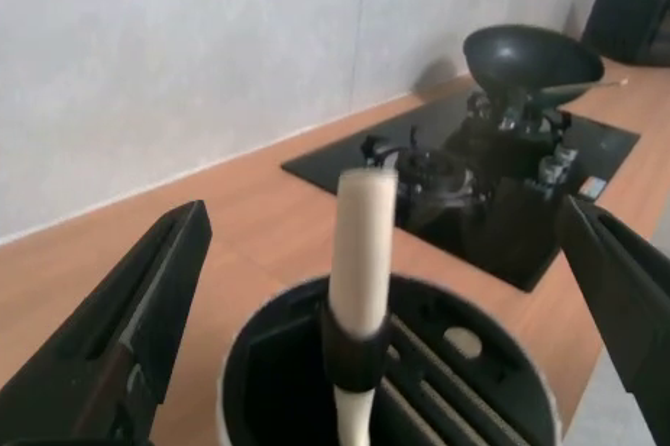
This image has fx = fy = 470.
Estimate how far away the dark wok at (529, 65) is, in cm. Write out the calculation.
True size ~ 27.1 cm
Endpoints: (466, 56), (602, 76)
Size in pixels = sqrt((602 - 466)**2 + (76 - 56)**2) = 137 px
Depth = focal length * true size / size in pixels = 470 * 27.1 / 137 = 93.0 cm
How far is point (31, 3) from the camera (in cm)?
46.8
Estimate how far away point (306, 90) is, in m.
0.805
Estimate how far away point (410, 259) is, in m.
0.577
